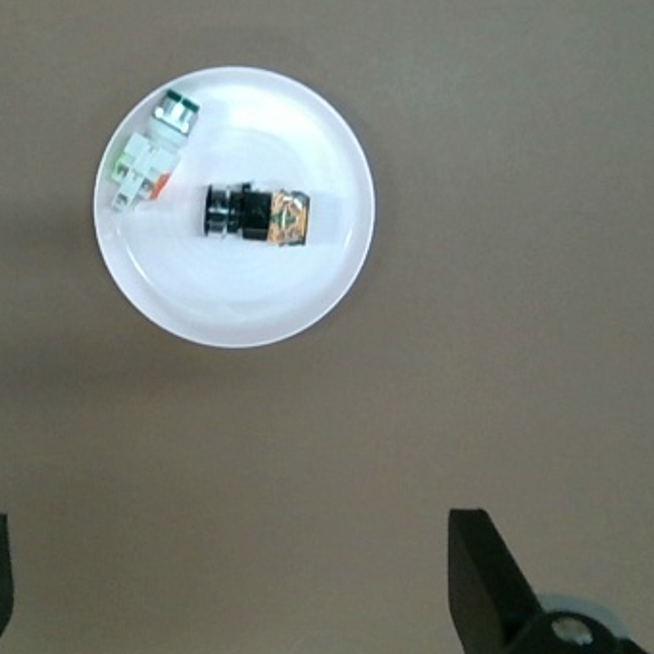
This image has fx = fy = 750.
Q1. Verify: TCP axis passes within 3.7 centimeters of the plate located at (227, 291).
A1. yes

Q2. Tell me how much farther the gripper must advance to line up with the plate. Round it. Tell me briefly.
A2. About 35 centimeters, forward only.

